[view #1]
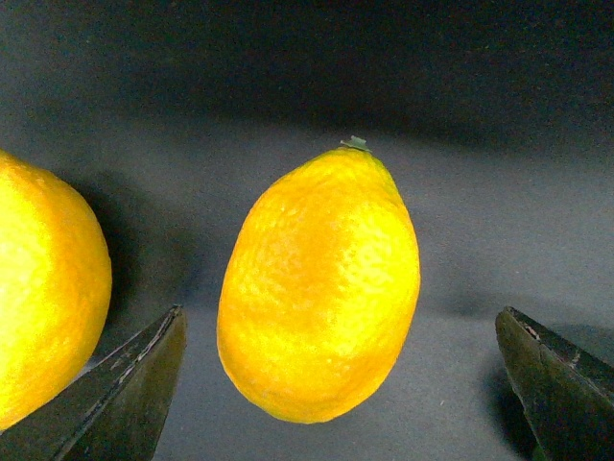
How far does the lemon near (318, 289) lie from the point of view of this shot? I'd say 9.3 cm.
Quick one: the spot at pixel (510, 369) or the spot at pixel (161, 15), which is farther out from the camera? My answer is the spot at pixel (161, 15).
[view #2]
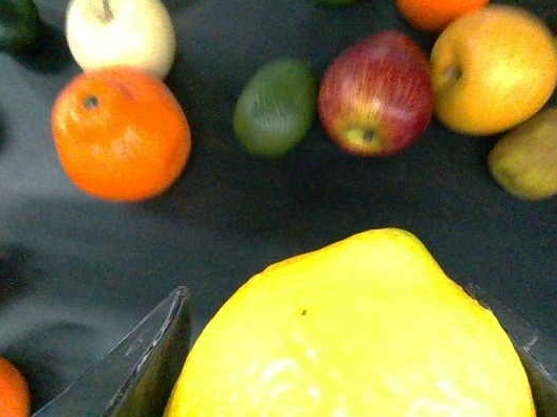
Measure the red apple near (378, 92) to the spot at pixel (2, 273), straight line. Straight line: 32.4 cm.
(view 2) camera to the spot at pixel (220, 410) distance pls Somewhere near 6.2 cm.
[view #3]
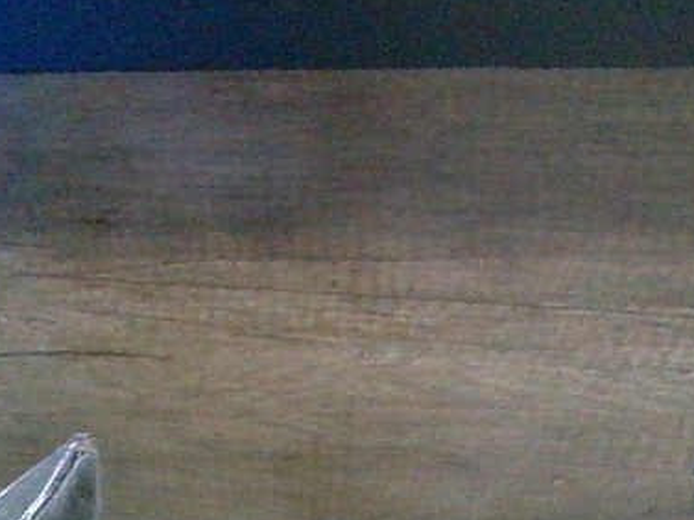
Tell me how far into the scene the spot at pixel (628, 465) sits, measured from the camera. Its depth is about 28.4 cm.
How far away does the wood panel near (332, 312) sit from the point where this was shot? Estimated at 26.1 cm.
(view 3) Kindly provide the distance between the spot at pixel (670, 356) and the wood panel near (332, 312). Close to 12.2 cm.
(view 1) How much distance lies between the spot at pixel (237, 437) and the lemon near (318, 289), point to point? The distance is about 9.5 cm.
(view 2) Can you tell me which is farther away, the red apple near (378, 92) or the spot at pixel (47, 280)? The spot at pixel (47, 280) is deeper.
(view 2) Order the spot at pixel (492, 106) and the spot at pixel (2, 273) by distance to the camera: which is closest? Should be the spot at pixel (492, 106).
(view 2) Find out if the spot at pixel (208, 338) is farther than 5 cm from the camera yes
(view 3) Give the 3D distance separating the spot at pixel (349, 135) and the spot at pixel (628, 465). Just about 16.9 cm.
